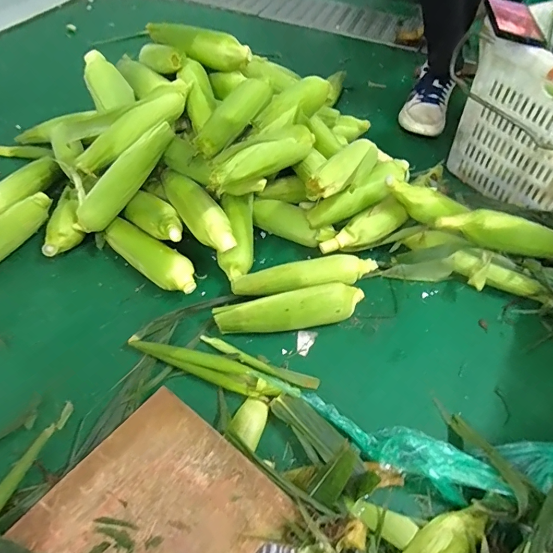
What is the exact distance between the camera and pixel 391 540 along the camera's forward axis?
0.44 meters

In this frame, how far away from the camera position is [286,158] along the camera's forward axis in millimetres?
639

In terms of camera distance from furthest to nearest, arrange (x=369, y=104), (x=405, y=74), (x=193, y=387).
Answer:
(x=405, y=74), (x=369, y=104), (x=193, y=387)

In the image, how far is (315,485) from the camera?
1.493 ft

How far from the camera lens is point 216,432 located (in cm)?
48.3

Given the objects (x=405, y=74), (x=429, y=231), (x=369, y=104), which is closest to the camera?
(x=429, y=231)

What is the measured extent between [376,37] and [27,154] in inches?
45.04

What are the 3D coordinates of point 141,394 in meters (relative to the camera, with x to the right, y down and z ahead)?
(-0.181, 0.157, 0.529)

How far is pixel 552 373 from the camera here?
586 millimetres

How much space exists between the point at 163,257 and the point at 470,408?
49.3cm

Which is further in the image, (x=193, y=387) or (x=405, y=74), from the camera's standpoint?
(x=405, y=74)

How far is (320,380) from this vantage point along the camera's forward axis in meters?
0.57

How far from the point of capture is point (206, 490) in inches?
17.58

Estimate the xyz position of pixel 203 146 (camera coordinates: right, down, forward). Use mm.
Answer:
(-114, -202, 616)

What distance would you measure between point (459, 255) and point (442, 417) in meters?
0.27

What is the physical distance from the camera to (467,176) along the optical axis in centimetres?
85.2

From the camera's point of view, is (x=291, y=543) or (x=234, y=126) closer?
(x=291, y=543)

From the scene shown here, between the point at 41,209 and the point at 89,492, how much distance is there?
0.48 meters

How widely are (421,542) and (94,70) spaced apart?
861mm

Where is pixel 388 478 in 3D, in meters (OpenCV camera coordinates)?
(0.136, 0.245, 0.480)

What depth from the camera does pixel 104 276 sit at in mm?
668

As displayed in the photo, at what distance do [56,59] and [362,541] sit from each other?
1.43 metres

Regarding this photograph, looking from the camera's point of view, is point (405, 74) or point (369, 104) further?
point (405, 74)
